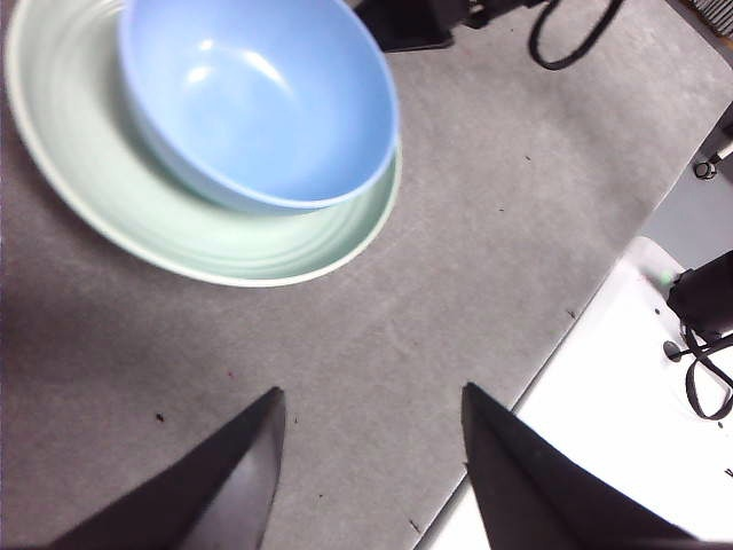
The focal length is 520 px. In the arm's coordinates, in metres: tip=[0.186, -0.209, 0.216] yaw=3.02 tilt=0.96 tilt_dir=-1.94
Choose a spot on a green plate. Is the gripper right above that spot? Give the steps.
Green plate: at (230, 245)
Spot straight below the gripper: (257, 514)
Error right in the image ≈ -0.038 m
Error up in the image ≈ 0.145 m
Image right, in the arm's axes = (cos(yaw), sin(yaw)) = (cos(3.02), sin(3.02)) = (-0.993, 0.121)
Image up, in the arm's axes = (-sin(yaw), cos(yaw)) = (-0.121, -0.993)
Move = error right × image right + error up × image up = -0.038 × (-0.993, 0.121) + 0.145 × (-0.121, -0.993) = (0.020, -0.149) m
New position = tip + move = (0.186, -0.209) + (0.020, -0.149) = (0.206, -0.358) m
Distance to move = √(0.020² + (-0.149)²) = 0.150 m
Lined up (within 0.02 m)? 0.150 ≥ 0.02, so no
